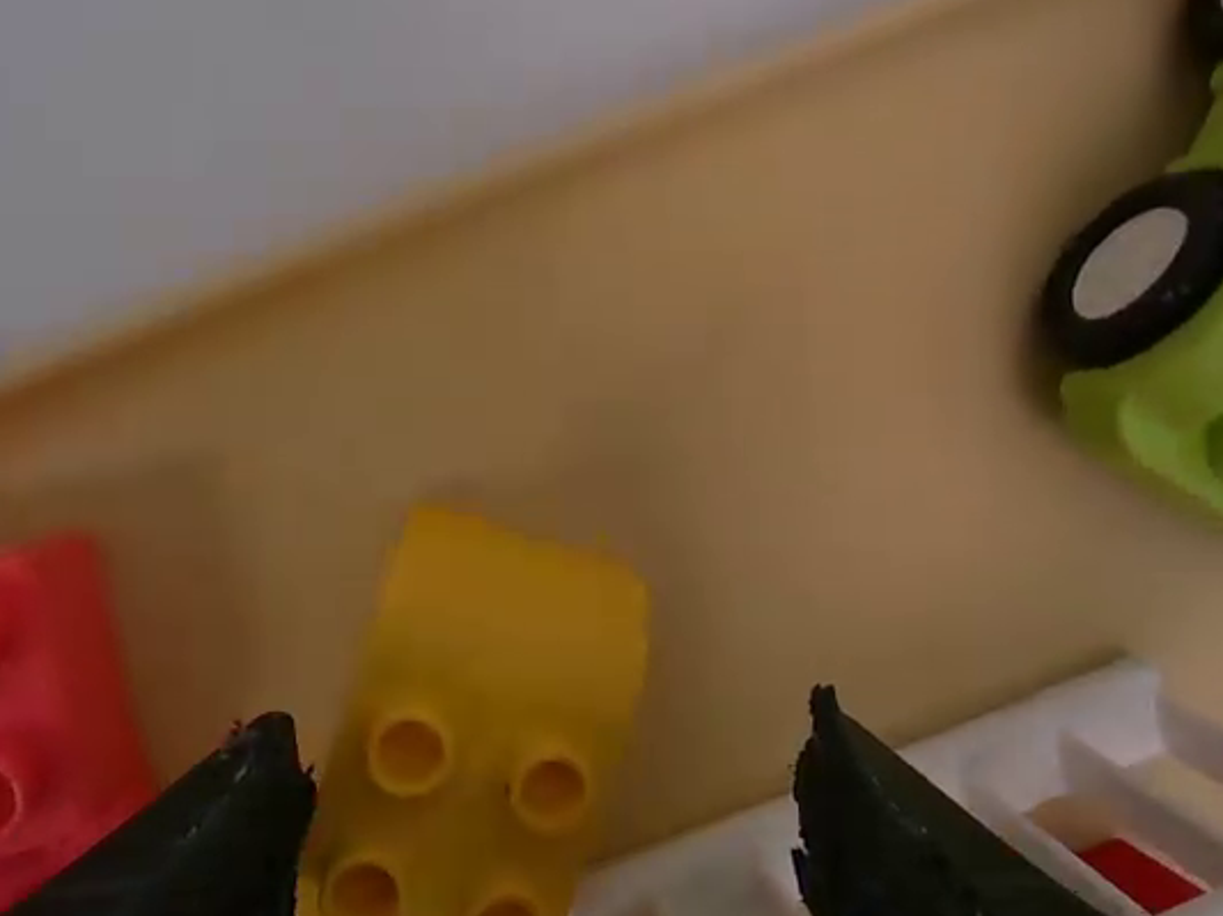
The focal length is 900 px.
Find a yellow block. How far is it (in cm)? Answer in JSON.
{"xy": [478, 666], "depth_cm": 9.9}
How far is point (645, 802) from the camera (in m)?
0.128
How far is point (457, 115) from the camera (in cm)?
11.9
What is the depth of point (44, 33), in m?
0.112
